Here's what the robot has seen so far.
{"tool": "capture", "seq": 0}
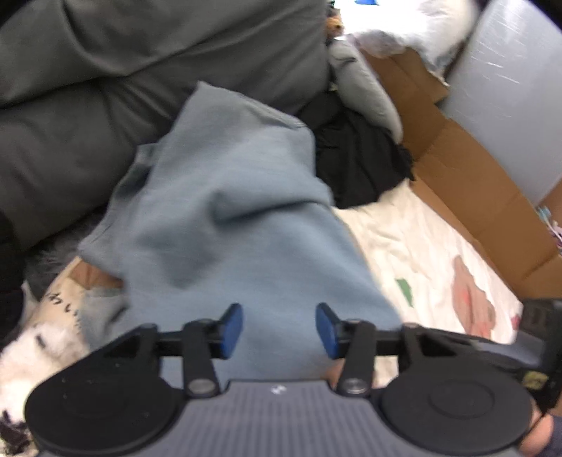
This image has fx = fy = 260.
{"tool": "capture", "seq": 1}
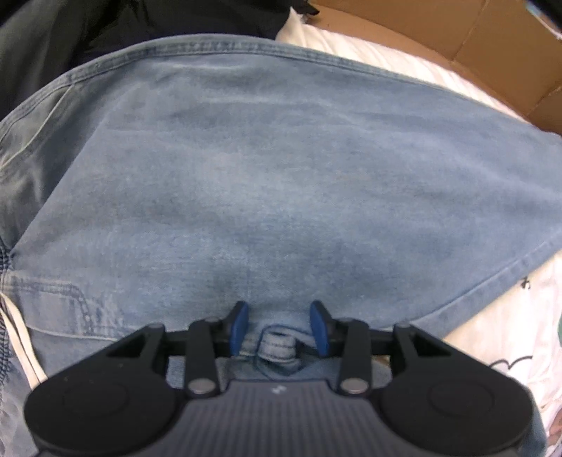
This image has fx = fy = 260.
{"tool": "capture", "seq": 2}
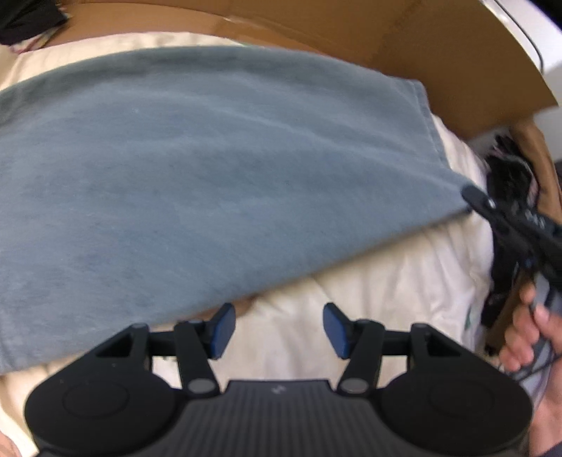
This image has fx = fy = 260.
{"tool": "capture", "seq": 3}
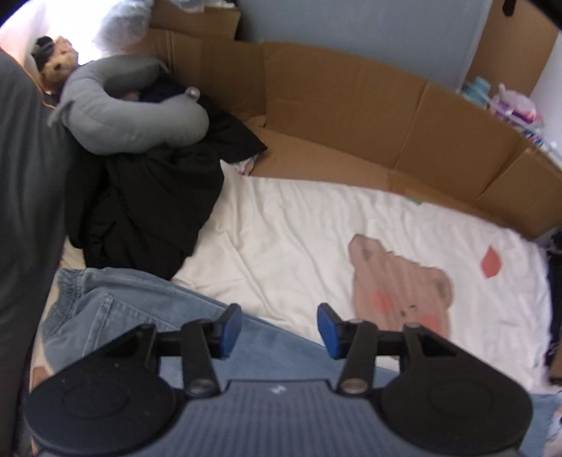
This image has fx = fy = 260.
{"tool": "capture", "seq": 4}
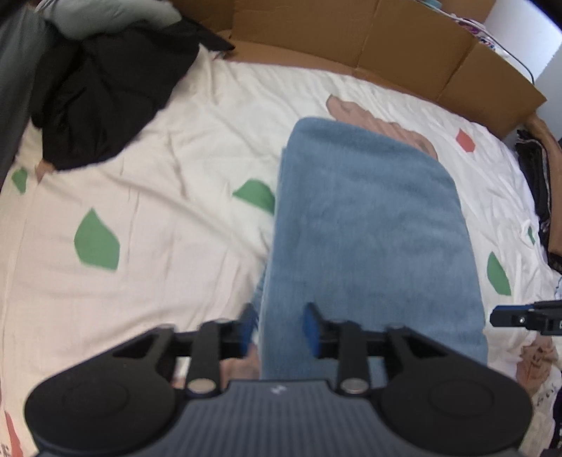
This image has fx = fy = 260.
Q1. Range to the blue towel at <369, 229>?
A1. 22.8cm

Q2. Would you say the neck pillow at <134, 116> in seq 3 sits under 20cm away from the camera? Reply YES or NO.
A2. NO

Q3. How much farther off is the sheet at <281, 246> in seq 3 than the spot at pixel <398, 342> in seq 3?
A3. 29.8cm

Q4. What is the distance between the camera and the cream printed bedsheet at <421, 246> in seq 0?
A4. 49.2cm

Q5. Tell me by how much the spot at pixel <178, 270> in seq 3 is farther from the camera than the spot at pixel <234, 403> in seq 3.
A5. 29.8cm

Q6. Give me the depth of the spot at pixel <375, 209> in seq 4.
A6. 23.5cm

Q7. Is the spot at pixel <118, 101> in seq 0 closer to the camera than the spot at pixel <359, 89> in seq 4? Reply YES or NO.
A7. YES

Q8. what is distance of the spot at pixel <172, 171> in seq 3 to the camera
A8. 32.3cm

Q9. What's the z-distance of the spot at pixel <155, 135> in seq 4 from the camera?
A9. 27.8cm

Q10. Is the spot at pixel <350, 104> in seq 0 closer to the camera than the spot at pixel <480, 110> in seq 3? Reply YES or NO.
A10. NO

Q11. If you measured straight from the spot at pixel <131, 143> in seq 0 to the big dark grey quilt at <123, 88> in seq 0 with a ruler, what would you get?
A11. 8.3cm

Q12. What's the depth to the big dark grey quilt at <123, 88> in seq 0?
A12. 24.0cm

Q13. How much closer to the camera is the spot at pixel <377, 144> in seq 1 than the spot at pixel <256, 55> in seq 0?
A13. 12.7cm

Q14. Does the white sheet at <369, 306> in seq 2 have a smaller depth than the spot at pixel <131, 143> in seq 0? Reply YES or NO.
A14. YES

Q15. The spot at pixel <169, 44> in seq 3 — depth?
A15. 36.2cm

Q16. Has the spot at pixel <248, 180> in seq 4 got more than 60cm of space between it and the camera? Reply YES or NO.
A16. NO

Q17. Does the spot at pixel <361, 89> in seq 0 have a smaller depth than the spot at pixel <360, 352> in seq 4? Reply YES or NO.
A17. NO

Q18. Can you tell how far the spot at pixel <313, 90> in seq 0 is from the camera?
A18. 45.4cm

